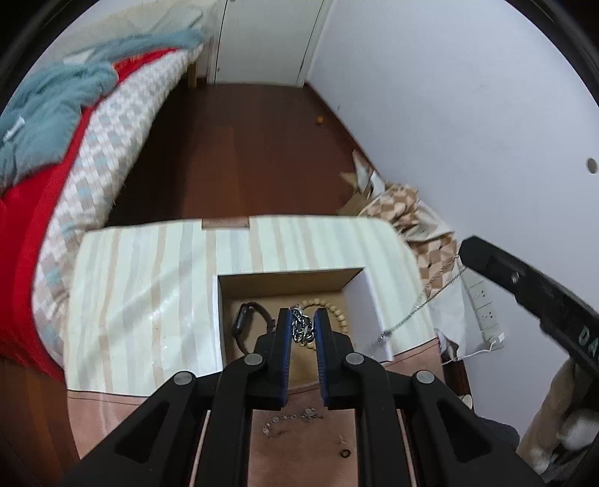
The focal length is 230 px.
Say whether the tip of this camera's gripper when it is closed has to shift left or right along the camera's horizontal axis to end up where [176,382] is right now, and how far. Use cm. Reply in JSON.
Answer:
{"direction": "left", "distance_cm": 4.4}

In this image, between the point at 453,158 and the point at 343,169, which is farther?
the point at 343,169

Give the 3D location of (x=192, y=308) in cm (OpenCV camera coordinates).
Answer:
(-13.5, 6.7, 25.6)

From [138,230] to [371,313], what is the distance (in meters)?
0.348

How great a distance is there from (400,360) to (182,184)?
3.326 ft

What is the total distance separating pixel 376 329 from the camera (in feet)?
0.802

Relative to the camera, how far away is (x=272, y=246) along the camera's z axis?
33.2cm

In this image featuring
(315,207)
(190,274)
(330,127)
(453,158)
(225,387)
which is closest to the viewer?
(225,387)

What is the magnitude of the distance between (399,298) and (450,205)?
65.3 centimetres

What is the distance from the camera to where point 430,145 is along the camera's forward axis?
78.4cm

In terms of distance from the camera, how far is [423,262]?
724 millimetres

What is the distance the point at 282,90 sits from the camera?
5.485ft

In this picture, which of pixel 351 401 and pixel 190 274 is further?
pixel 190 274

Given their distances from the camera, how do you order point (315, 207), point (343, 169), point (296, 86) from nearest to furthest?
point (315, 207) < point (343, 169) < point (296, 86)

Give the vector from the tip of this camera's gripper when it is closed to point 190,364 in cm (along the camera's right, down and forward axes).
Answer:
(-12.9, 9.3, 9.3)

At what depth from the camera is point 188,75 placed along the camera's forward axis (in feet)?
4.272

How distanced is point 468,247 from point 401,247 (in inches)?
11.96

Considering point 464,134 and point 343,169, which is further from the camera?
point 343,169

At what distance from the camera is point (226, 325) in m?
0.258

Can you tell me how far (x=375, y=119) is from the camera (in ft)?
3.533

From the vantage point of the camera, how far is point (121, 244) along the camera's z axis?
0.266 m

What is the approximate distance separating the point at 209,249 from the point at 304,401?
0.235 meters

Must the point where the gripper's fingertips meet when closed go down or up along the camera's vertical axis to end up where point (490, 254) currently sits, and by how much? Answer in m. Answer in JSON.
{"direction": "up", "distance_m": 0.035}

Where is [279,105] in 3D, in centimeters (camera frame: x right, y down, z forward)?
(-17.0, -112.2, 146.6)

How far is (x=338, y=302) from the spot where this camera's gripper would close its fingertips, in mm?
191

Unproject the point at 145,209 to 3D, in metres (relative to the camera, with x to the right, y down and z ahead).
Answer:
(-0.646, -0.188, 0.775)

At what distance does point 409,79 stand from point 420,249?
0.822 metres
